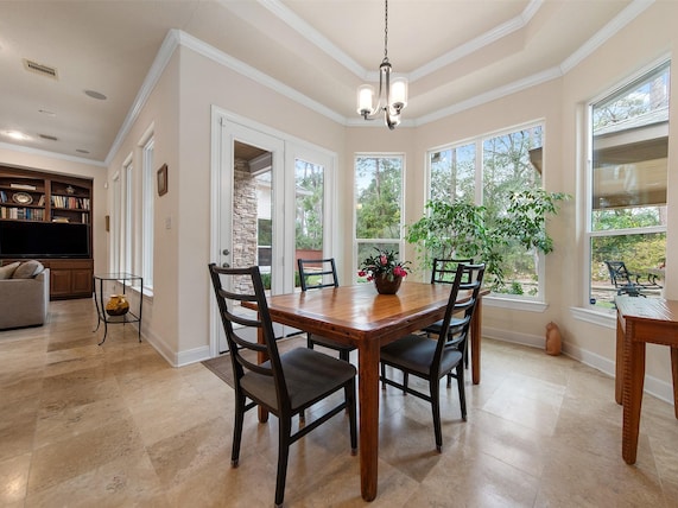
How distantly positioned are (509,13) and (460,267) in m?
2.71

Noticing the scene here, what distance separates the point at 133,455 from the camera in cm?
151

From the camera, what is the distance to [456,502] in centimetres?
118

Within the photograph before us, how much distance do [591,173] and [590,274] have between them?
97 centimetres

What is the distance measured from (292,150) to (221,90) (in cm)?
93

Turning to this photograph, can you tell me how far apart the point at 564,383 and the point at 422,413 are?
129cm

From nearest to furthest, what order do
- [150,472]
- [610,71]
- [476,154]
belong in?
1. [150,472]
2. [610,71]
3. [476,154]

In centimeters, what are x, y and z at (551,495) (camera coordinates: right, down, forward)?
(92, 104, 120)

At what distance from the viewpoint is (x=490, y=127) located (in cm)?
338

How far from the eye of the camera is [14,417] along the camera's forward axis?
6.09ft

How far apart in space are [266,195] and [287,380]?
237 cm

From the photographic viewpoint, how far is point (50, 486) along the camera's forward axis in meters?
1.33

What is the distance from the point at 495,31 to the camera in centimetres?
276

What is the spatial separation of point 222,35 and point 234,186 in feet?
4.27

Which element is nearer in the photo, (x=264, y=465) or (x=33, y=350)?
(x=264, y=465)

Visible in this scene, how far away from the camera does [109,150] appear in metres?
5.67

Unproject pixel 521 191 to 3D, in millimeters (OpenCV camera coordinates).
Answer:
(2065, -703, 3148)

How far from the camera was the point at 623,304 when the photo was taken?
1679 millimetres

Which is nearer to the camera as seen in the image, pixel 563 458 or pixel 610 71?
pixel 563 458

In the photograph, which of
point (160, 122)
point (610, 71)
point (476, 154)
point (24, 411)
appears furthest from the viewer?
point (476, 154)

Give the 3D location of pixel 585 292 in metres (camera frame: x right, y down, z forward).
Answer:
(2.38, 0.37, 2.66)

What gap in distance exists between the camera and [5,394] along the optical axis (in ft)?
7.01

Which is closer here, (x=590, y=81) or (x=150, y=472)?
(x=150, y=472)
